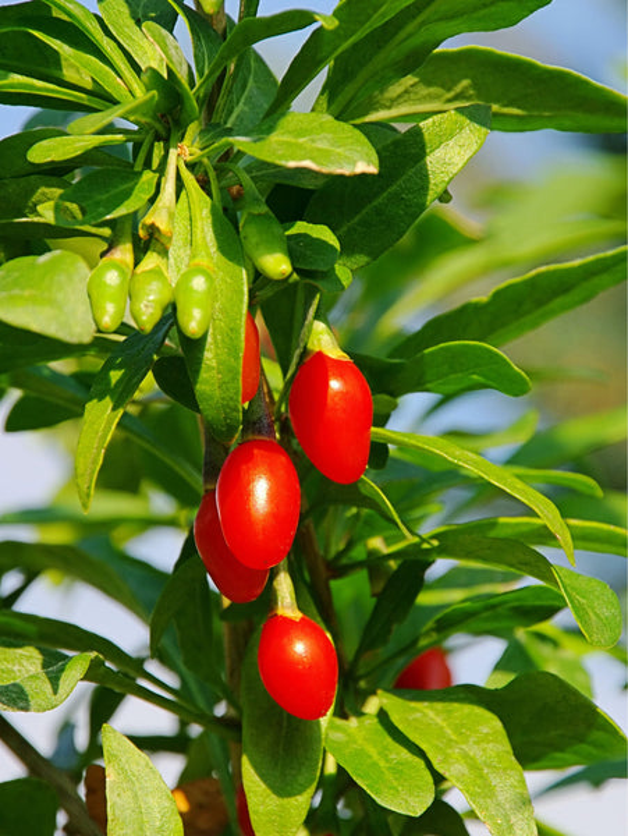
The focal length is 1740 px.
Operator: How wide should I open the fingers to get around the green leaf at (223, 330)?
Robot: 0.8 cm
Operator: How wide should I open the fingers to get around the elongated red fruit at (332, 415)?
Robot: 1.2 cm
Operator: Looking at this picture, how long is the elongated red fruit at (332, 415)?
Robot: 1.9 cm
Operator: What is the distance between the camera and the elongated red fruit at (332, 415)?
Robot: 24.5 cm
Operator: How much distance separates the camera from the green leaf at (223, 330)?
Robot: 23.1 cm
